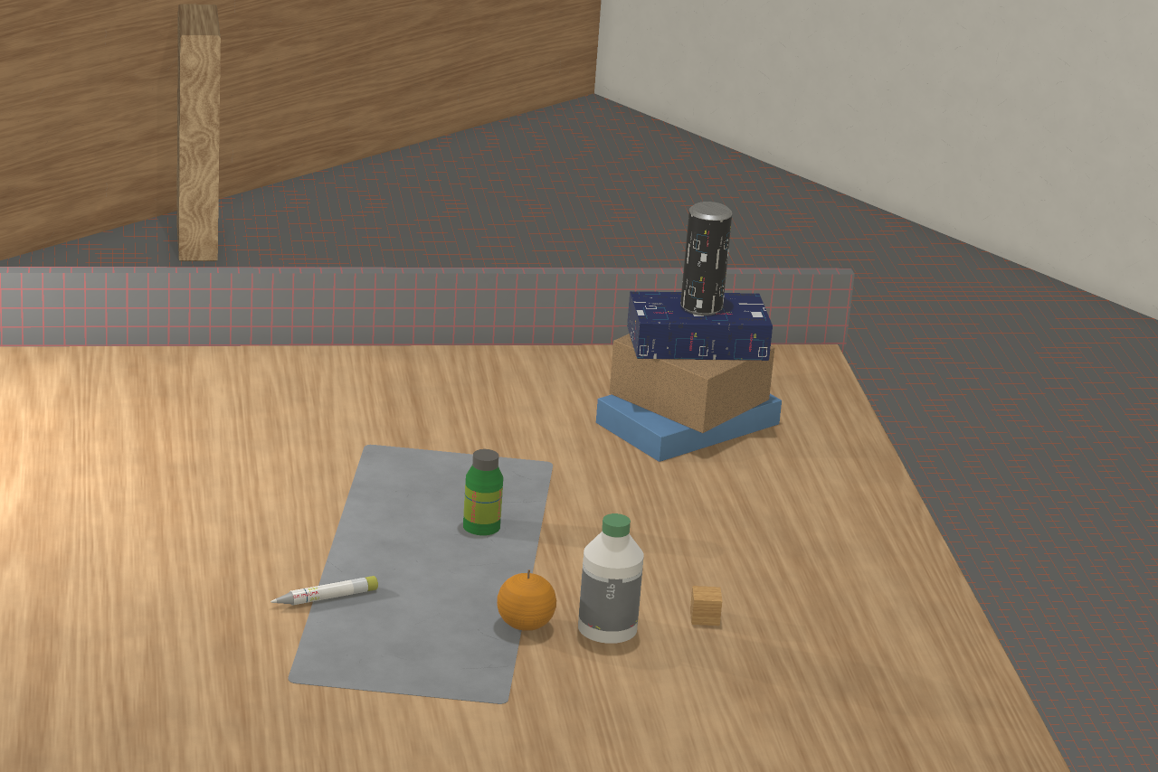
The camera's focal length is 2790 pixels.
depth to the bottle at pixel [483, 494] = 3.2 m
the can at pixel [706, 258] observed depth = 3.4 m
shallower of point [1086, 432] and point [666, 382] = point [666, 382]
